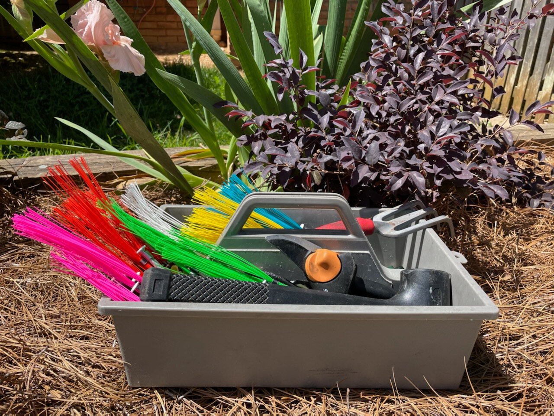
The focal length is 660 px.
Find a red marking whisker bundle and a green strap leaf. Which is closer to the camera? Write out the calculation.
Red marking whisker bundle: at (92, 214), depth ≈ 70.9 cm
Green strap leaf: at (146, 138), depth ≈ 88.9 cm
Compare the depths: 70.9 < 88.9
Closer to the camera: red marking whisker bundle
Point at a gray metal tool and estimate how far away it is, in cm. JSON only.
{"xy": [408, 219], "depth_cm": 76.0}
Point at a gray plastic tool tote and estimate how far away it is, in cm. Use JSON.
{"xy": [308, 326], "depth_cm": 62.0}
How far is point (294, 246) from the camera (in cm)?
68.6
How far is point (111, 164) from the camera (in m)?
1.131
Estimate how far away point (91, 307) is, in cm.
80.9
